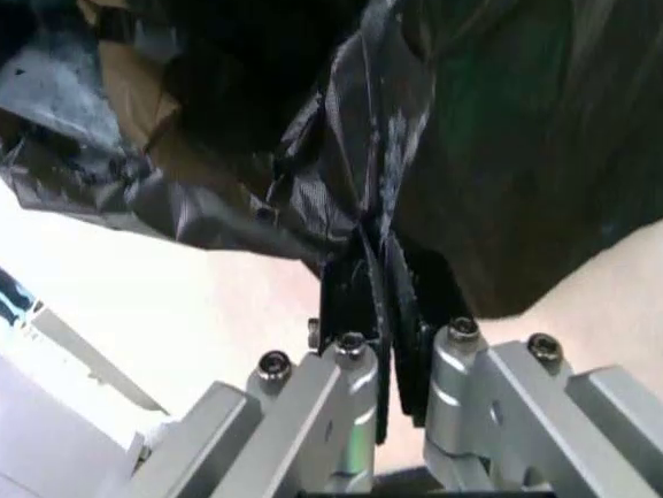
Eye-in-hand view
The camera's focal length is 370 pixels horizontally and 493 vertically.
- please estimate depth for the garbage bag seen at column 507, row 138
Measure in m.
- About 0.225 metres.
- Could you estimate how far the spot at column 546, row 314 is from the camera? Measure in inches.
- About 14.5 inches.
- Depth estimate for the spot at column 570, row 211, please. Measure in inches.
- About 9.9 inches.
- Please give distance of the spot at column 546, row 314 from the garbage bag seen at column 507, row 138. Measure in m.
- About 0.205 metres.
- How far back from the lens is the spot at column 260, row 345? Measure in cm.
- About 47.3 centimetres.
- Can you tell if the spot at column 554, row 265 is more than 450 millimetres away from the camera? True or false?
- False.
